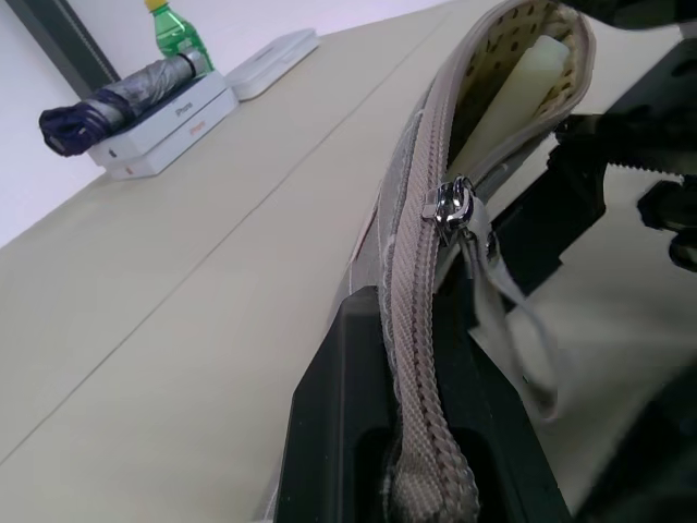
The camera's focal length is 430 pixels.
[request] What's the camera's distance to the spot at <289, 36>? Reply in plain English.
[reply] 69.5 cm from the camera.
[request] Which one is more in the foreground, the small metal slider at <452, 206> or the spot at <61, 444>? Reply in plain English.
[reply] I'd say the small metal slider at <452, 206>.
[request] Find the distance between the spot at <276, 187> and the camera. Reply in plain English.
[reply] About 35.2 cm.
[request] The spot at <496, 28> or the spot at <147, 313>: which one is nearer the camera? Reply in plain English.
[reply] Closer: the spot at <496, 28>
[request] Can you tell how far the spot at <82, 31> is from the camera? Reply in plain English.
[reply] Around 79.7 cm.
